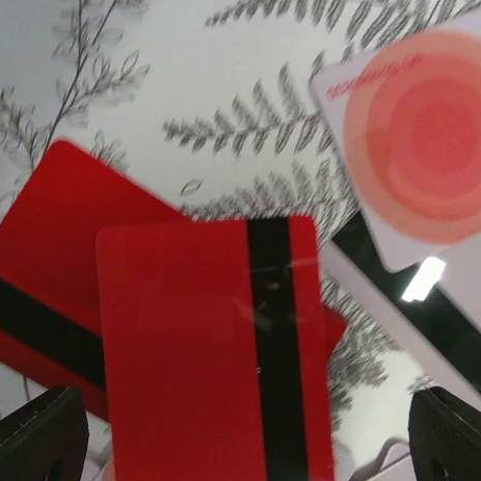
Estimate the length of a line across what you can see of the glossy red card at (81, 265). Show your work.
Real size ≈ 5.3 cm
Endpoints: (22, 372), (129, 181)
Size in pixels = √((129 − 22)² + (372 − 181)²) = 219 px
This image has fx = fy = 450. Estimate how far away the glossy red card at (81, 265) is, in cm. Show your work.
Depth = focal length × real size / size in pixels = 450 × 5.3 / 219 = 10.9 cm
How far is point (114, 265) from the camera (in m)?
0.11
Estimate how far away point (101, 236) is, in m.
0.11
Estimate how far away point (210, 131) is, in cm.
11.0
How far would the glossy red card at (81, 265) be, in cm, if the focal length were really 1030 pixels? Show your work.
Depth = focal length × real size / size in pixels = 1030 × 5.3 / 219 = 24.9 cm
